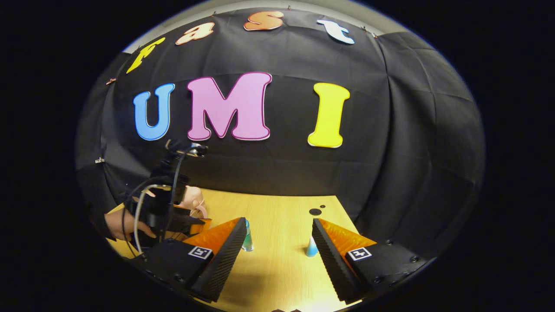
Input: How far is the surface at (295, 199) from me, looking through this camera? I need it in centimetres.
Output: Around 64.1 centimetres
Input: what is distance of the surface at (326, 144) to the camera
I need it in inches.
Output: Around 21.6 inches
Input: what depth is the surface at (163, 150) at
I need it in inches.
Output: Around 20.0 inches
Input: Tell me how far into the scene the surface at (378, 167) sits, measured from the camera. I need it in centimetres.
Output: Around 60.4 centimetres
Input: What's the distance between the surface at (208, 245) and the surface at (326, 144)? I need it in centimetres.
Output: Around 55.3 centimetres
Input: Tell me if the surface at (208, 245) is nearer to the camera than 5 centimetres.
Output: No
